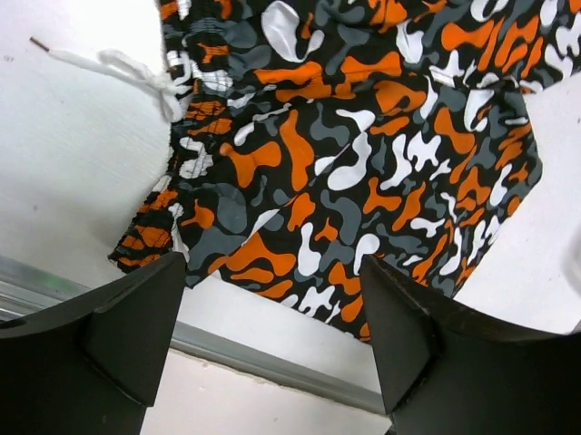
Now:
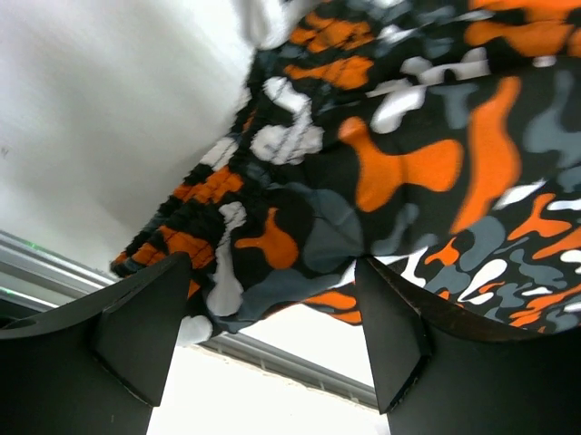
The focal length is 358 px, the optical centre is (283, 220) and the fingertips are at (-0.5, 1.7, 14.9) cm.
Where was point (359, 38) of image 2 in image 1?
[219, 109]
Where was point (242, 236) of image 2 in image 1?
[184, 220]
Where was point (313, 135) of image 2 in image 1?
[208, 158]
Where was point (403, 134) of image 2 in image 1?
[248, 144]
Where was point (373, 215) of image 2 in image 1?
[248, 188]
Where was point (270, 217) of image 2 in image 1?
[196, 204]
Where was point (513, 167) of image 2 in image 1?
[310, 149]
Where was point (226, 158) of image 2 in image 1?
[166, 185]
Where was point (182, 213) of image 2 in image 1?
[146, 216]
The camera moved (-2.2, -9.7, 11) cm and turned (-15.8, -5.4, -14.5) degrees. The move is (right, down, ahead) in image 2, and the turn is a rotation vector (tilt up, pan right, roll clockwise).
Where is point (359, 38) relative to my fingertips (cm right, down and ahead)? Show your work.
Same point in image 1: (219, 109)
Lens distortion: small
Corrected for the turn = (219, 109) rotated by (15.8, 5.4, 14.5) degrees = (294, -21)
Shift in x = 294 - 359 = -65 px
Pixels from centre = 294 - 283 = 11 px
Depth = (focal length · move right - pixels from centre · move ahead) / shift = (358 · (-2.2) - 11 · 11) / (-65) = (-787.6 - 121) / (-65) = -908.6 / (-65) = 14.0 cm
Right of the camera = (x - centre x) · depth / focal length = (359 - 283) · 14.0 / 358 = 3.0 cm
Down from the camera = (y - centre y) · depth / focal length = (38 - 220) · 14.0 / 358 = -7.1 cm
From the fingertips = (right, down, depth) - fingertips = (3.0, -7.1, 14.0) - (-0.5, 1.7, 14.9) = (3.5, -8.8, -0.9) cm
Would the fingertips close on that exact spot? no
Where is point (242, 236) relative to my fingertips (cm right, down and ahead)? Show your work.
Same point in image 1: (184, 220)
Lens distortion: small
Corrected for the turn = (184, 220) rotated by (15.8, 5.4, 14.5) degrees = (231, 99)
Shift in y = 99 - 236 = -137 px
Pixels from centre = 99 - 220 = -121 px
Depth = (focal length · move down - pixels from centre · move ahead) / shift = (358 · (-9.7) - (-121) · 11) / (-137) = (-3472.6 - (-1331)) / (-137) = -2141.6 / (-137) = 15.6 cm
Right of the camera = (x - centre x) · depth / focal length = (242 - 283) · 15.6 / 358 = -1.8 cm
Down from the camera = (y - centre y) · depth / focal length = (236 - 220) · 15.6 / 358 = 0.7 cm
From the fingertips = (right, down, depth) - fingertips = (-1.8, 0.7, 15.6) - (-0.5, 1.7, 14.9) = (-1.3, -1.0, 0.7) cm
Would the fingertips close on that exact spot? maybe
